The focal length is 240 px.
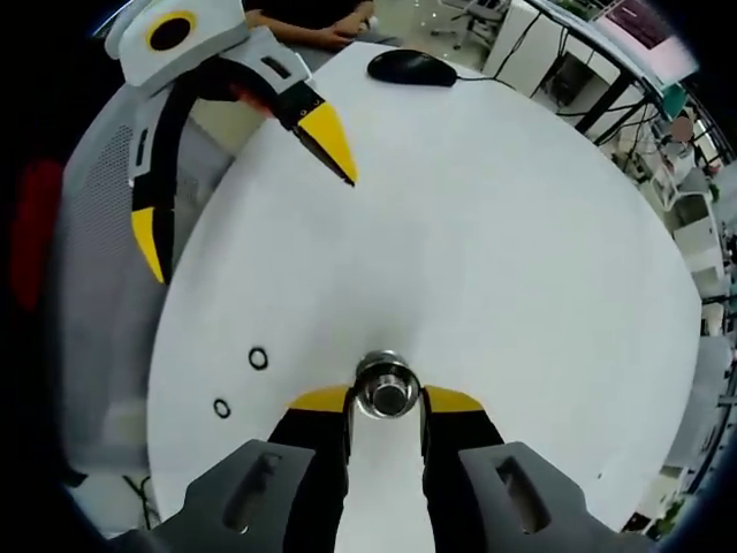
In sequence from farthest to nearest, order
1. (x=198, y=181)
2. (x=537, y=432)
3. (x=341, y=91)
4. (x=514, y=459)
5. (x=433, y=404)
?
(x=341, y=91) > (x=198, y=181) > (x=537, y=432) > (x=433, y=404) > (x=514, y=459)

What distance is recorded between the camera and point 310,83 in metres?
0.100

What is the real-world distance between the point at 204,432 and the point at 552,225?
0.392 metres

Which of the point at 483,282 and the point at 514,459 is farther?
the point at 483,282

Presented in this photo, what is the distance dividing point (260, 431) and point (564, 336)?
11.10 inches

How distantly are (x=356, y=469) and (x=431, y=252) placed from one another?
0.186 metres

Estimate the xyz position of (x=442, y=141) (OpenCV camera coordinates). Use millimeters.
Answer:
(64, -137, 204)

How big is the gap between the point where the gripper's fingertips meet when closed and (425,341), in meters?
0.061

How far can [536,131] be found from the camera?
21.4 cm

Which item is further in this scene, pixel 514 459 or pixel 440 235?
pixel 440 235

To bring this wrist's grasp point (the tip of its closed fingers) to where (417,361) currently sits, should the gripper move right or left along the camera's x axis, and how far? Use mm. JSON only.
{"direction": "right", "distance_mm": 26}

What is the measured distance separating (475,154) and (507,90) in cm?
17.4

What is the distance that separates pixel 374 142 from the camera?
0.660ft

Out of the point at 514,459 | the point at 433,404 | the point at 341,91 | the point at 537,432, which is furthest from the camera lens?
the point at 341,91

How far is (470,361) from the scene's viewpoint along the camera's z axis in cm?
17.2

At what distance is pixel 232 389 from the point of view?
0.163 meters

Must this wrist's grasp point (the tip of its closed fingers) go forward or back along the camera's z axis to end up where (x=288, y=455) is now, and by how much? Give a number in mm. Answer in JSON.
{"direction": "back", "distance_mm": 74}

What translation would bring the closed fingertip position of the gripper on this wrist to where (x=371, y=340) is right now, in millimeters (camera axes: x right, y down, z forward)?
(-8, -20, 48)

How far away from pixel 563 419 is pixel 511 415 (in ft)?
0.250

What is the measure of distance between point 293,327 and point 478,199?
0.186 meters

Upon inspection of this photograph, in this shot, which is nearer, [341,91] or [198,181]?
[198,181]

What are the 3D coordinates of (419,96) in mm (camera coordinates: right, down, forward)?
(49, -211, 216)

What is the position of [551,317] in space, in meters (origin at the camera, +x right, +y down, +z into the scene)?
(0.157, 0.032, 0.178)

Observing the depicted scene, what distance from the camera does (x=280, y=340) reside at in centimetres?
17.1

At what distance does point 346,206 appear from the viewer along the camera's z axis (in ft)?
0.621

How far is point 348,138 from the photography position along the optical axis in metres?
0.202

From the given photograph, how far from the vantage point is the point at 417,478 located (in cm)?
15.5
